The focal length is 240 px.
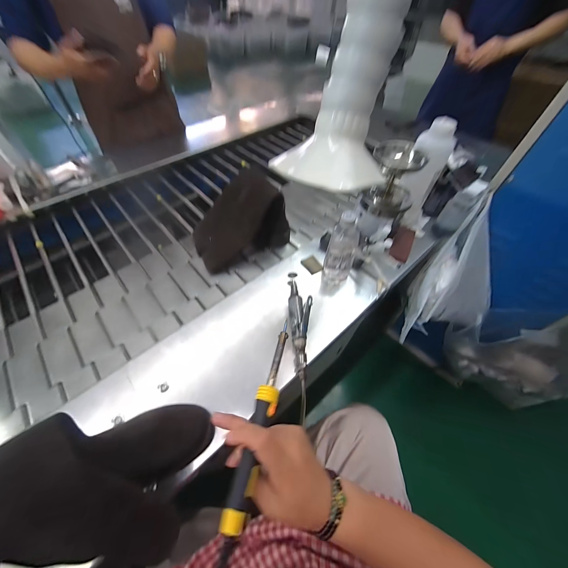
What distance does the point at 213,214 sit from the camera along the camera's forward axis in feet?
2.438

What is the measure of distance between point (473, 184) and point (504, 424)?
1038 millimetres

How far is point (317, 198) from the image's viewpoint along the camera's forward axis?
0.917 meters

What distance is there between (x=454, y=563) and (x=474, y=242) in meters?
0.743

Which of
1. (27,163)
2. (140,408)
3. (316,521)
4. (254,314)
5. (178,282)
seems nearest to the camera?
(316,521)

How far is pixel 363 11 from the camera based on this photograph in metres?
0.287

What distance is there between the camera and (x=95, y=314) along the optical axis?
2.051ft

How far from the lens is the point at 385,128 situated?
1288 millimetres

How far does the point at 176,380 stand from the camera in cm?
48.6

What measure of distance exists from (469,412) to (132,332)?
1.447 meters

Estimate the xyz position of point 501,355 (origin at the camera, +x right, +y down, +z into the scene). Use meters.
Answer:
(0.782, 0.258, 0.882)

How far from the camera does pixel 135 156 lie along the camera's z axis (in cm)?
105.3

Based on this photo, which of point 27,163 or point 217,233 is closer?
point 217,233

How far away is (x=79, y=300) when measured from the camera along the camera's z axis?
0.652 m

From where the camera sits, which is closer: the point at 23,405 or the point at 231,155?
the point at 23,405

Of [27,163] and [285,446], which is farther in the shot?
[27,163]

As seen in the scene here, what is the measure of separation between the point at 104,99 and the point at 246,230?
766mm

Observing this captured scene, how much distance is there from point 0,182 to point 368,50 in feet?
3.832

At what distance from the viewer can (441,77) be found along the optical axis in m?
1.401

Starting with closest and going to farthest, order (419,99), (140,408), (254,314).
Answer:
(140,408) < (254,314) < (419,99)

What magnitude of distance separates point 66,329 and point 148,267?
0.239m

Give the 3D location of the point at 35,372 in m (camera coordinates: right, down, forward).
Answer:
(-0.544, 0.193, 0.536)

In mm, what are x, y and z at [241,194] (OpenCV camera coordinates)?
(-116, -247, 673)
